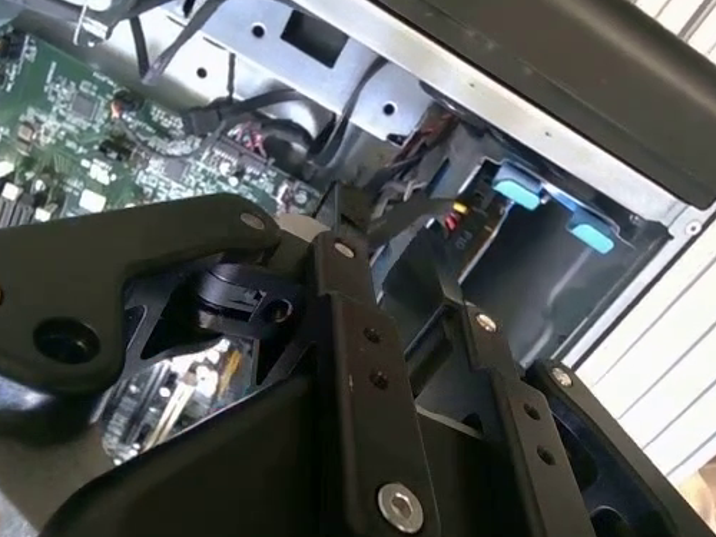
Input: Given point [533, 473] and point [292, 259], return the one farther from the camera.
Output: point [292, 259]
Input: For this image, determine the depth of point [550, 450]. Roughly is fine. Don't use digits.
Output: nine centimetres
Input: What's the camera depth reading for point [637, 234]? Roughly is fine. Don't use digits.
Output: twenty centimetres
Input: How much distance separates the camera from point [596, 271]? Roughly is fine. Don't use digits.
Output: twenty-two centimetres
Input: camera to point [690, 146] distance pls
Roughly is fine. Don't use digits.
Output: seventeen centimetres
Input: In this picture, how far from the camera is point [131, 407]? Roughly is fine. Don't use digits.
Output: forty centimetres
